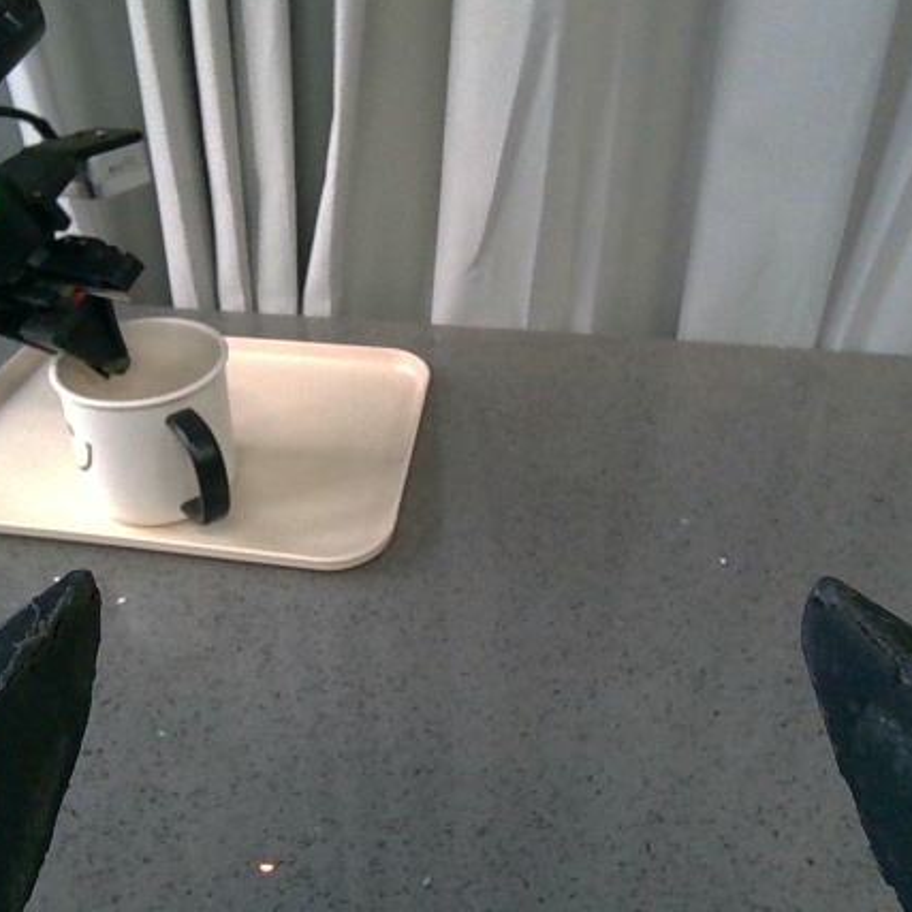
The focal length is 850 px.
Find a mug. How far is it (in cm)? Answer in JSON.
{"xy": [137, 451], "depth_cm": 43.3}
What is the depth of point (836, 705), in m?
0.093
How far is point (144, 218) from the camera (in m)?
0.713
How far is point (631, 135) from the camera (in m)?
0.578
